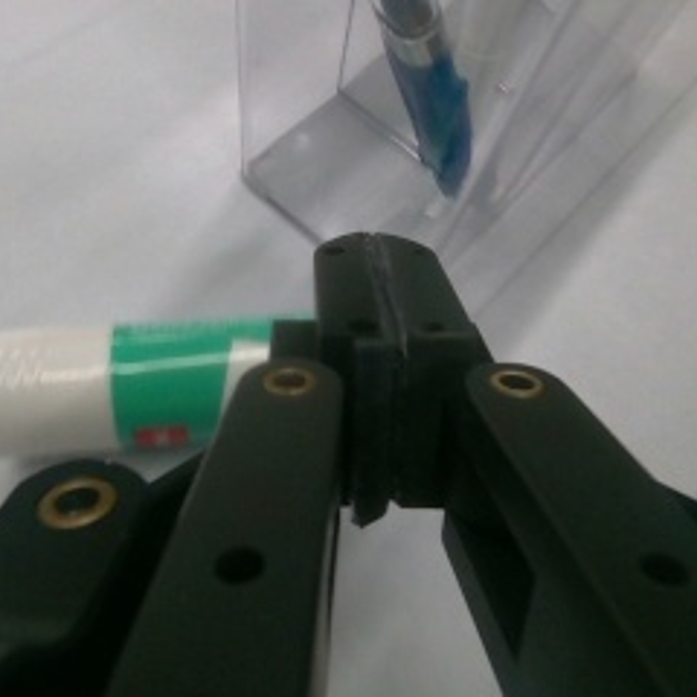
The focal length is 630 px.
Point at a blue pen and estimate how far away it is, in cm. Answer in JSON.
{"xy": [428, 97], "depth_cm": 12.9}
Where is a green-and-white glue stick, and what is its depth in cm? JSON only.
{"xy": [123, 387], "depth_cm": 11.8}
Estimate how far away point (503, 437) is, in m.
0.07
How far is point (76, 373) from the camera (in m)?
0.12
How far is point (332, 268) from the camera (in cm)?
11.0
